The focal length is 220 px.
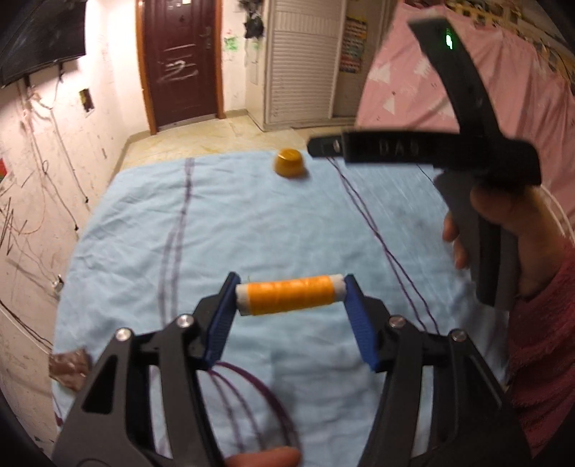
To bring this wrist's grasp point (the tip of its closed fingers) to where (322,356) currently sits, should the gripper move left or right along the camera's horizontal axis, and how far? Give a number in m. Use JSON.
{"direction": "right", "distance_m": 0.023}

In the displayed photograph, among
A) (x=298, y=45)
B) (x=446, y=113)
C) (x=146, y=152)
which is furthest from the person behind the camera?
(x=146, y=152)

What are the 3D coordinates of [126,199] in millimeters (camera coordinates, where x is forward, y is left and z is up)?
(222, 207, 35)

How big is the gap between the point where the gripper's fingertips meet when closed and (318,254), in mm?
74

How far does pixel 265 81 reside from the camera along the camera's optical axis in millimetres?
1657

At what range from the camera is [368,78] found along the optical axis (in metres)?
1.436

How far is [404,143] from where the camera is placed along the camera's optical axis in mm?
99

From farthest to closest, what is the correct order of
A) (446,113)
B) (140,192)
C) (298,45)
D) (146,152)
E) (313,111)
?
(313,111), (146,152), (298,45), (446,113), (140,192)

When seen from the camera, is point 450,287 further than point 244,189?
No

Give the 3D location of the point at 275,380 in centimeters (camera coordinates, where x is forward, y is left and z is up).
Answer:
(12.3, 1.0, -10.3)

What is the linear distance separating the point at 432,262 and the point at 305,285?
6.77 inches

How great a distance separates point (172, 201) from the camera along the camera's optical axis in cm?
23.0

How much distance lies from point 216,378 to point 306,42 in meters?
2.239

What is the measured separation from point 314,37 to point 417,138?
7.115ft

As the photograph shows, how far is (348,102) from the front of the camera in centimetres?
219.4

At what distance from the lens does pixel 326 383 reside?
0.402ft

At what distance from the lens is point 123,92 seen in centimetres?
148.8

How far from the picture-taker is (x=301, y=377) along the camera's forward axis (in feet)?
0.412

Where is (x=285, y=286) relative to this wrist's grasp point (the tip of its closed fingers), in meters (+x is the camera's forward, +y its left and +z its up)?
(-0.022, 0.003, 0.005)

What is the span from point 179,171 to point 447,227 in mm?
312

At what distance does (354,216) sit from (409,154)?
0.142 m

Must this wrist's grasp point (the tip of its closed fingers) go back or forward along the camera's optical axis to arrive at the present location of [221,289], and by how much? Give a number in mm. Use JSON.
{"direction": "back", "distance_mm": 30}

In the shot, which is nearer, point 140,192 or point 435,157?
point 435,157

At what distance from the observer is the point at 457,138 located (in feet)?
0.258

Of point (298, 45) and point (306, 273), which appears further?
point (298, 45)

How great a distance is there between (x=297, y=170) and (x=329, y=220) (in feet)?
0.276

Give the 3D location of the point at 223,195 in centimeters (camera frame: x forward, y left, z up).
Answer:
(24.3, 7.7, 3.6)
